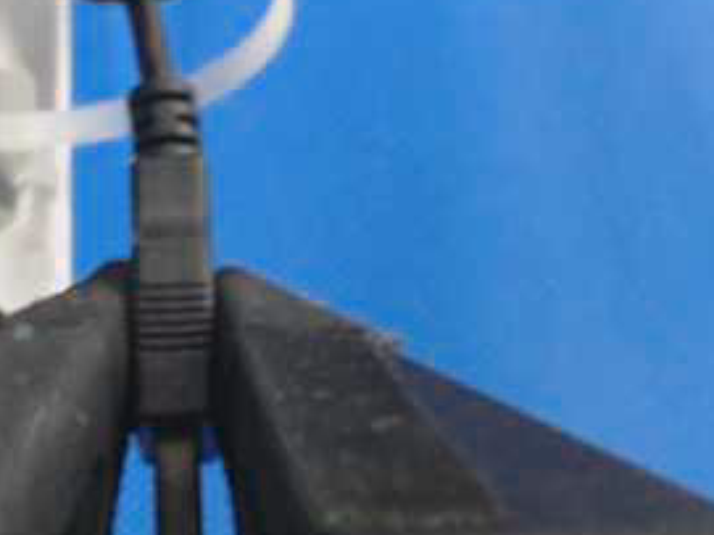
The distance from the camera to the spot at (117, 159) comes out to 9.1 inches.
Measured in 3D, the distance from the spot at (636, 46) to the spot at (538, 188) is 1.3 inches.
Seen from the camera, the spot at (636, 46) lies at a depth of 10.5 inches.
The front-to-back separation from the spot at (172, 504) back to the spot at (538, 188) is 4.0 inches.
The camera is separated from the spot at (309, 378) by 4.3 inches.
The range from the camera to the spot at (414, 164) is 9.7 inches.
